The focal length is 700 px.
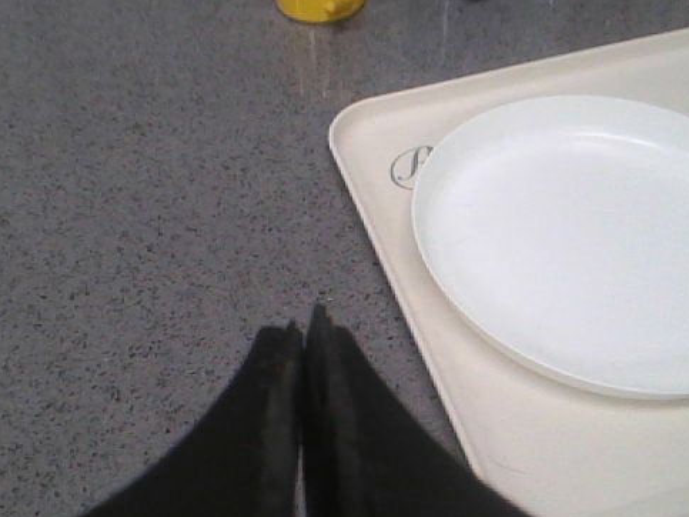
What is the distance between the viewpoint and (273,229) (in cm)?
36.6

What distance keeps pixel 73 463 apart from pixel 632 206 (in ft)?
0.953

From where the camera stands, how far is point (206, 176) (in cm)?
39.4

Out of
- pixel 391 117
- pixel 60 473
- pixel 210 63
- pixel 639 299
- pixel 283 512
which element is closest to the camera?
pixel 283 512

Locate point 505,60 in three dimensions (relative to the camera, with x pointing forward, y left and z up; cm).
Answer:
(46.1, -10.6, 13.0)

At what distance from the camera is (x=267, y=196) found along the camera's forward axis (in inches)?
15.06

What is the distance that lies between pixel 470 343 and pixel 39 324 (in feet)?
0.657

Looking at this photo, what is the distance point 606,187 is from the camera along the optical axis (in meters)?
0.375

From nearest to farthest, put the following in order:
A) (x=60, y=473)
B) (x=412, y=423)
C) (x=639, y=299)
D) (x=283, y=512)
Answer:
1. (x=283, y=512)
2. (x=412, y=423)
3. (x=60, y=473)
4. (x=639, y=299)

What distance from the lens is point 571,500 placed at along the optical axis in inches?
10.69

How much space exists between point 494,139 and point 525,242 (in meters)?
0.070

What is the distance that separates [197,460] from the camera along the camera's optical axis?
77 mm

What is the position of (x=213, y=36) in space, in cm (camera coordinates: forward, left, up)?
(49.1, 9.4, 15.9)

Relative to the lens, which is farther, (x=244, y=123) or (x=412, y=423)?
(x=244, y=123)

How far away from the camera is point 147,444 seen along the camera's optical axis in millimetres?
288

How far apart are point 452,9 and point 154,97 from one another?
0.738 ft

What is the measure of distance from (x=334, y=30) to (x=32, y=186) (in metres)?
0.233

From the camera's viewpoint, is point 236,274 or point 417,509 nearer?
point 417,509

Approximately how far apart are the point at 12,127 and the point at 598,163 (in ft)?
1.146

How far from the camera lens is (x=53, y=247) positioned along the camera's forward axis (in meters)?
0.360

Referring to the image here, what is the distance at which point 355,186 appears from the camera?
0.381m

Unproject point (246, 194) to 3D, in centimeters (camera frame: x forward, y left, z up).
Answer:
(38.4, 5.5, 3.5)

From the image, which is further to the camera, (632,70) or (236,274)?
(632,70)
